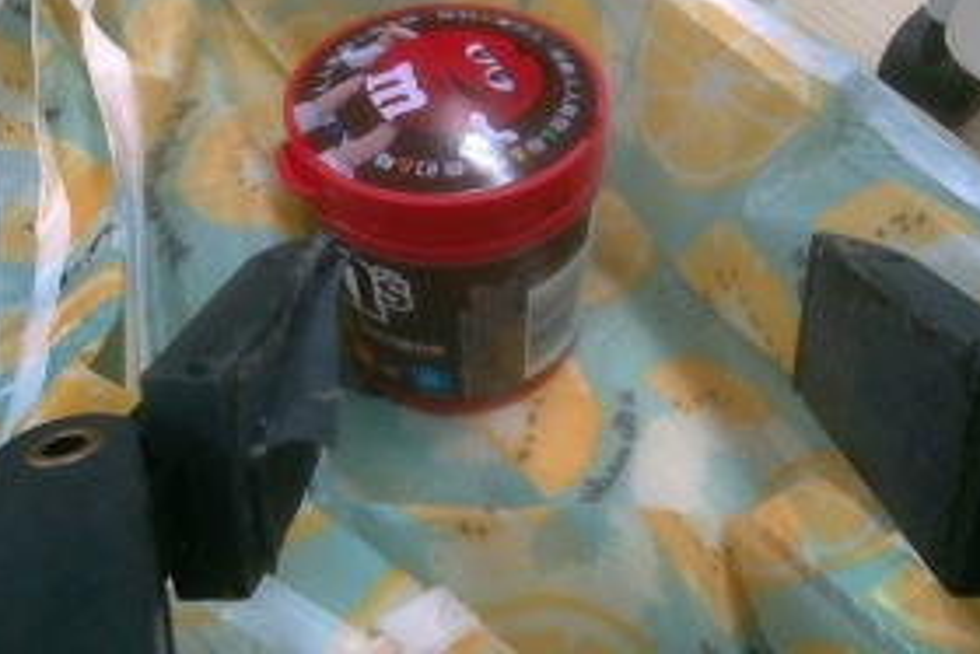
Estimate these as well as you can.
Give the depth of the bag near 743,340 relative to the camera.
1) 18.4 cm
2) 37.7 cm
1

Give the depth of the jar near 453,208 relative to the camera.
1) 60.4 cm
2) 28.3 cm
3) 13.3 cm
3

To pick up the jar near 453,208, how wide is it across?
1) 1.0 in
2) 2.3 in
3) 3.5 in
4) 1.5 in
2

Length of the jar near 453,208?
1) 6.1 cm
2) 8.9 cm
2

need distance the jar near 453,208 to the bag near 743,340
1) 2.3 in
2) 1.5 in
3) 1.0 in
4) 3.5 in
4

